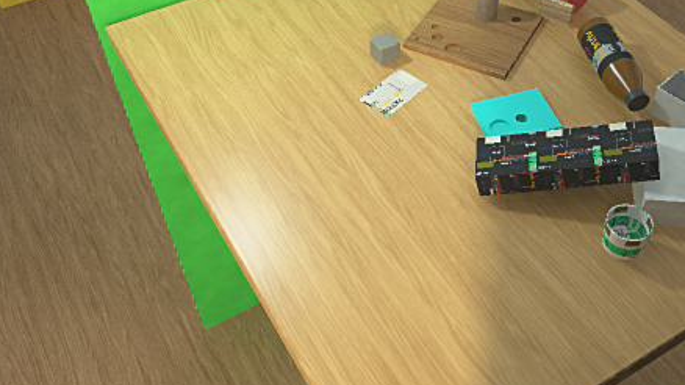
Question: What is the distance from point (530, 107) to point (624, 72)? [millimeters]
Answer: 133

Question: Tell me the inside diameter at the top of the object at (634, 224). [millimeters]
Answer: 50

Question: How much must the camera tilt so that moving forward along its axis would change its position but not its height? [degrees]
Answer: 49

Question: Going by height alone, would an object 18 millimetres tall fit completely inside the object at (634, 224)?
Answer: yep

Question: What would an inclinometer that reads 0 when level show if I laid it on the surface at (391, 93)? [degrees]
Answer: 0

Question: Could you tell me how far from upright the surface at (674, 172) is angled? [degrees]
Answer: 90

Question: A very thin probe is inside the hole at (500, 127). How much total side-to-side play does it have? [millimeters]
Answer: 28

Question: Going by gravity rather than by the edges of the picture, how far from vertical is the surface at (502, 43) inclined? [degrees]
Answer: 90

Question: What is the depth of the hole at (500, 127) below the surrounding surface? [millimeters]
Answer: 4

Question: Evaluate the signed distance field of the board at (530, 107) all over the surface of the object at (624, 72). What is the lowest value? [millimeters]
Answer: 86

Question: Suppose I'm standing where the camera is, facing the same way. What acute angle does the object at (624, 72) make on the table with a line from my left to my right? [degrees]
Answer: 80

